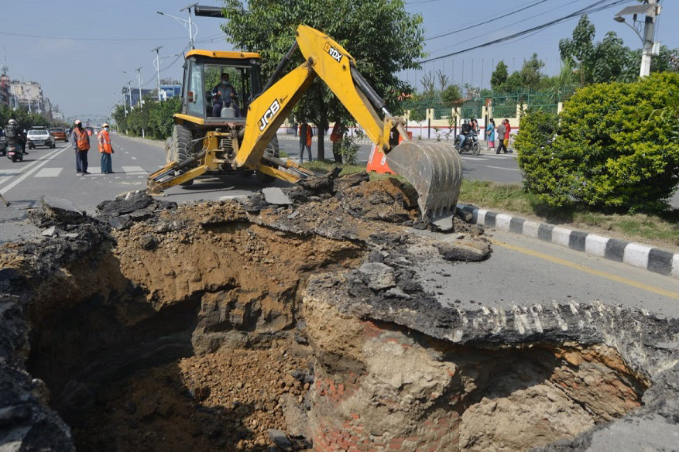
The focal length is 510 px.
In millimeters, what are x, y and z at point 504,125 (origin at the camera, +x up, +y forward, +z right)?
(4392, 22152, 7233)

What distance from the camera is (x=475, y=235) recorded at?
21.3 ft

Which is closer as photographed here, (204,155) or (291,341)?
(291,341)

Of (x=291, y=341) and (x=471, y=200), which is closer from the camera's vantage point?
(x=291, y=341)

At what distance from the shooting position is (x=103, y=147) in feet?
49.4

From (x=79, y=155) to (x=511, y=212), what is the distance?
12483 millimetres

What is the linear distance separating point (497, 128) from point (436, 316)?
2477 cm

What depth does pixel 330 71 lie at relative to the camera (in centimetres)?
698

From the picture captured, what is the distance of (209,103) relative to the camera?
9.99 metres

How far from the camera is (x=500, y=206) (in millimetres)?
8452

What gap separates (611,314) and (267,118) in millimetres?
5823

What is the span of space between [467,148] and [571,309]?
61.0ft

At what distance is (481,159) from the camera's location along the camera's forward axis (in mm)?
19372

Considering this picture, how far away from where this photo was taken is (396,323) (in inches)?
153

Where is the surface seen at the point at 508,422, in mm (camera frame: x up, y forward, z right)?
(-1568, 3997, 1347)

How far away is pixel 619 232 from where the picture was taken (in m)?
6.44

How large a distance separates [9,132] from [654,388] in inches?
986

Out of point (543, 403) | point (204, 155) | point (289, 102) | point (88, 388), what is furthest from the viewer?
point (204, 155)

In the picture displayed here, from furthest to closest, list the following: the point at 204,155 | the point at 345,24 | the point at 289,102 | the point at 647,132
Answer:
the point at 345,24, the point at 204,155, the point at 289,102, the point at 647,132

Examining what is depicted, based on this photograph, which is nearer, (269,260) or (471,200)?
(269,260)

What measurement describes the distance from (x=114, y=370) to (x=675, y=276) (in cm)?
600

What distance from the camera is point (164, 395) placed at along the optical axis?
5.29 m

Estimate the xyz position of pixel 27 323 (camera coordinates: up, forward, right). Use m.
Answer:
(-0.70, 3.79, -2.23)
